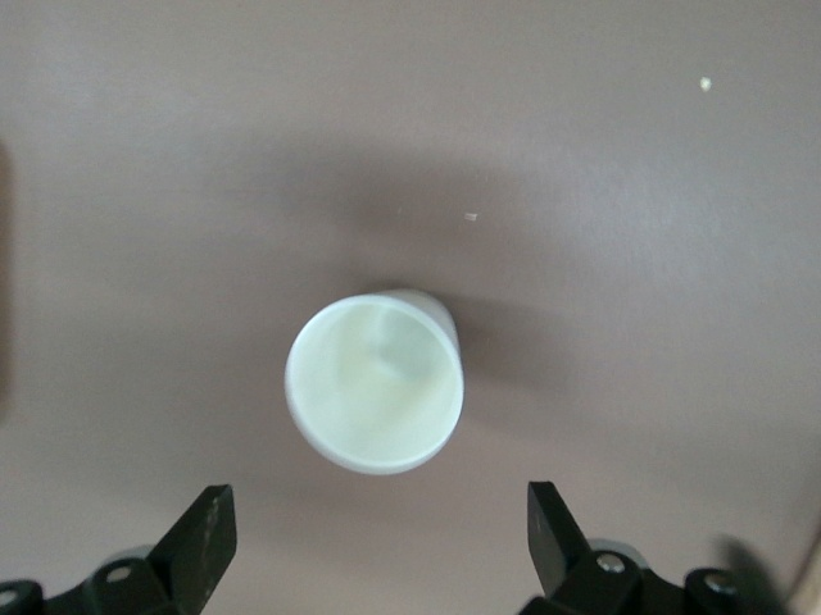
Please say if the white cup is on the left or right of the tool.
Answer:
left
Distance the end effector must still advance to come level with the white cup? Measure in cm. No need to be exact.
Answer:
12
